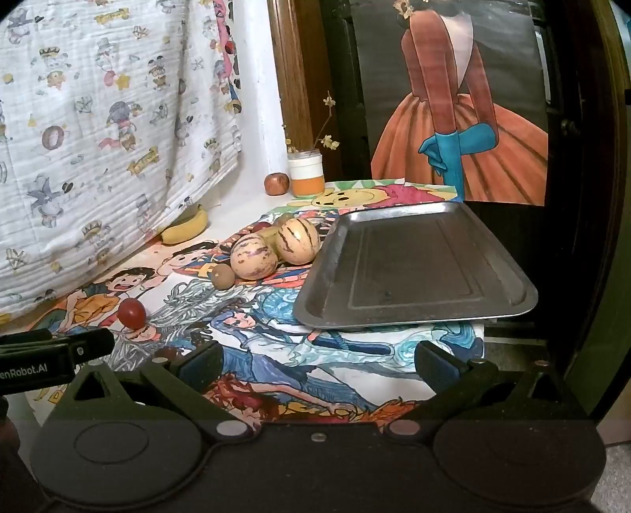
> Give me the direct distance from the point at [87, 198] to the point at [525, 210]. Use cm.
approx. 110.2 cm
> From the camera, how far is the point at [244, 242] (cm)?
approx. 30.3 cm
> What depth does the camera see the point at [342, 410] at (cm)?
approx. 15.8 cm
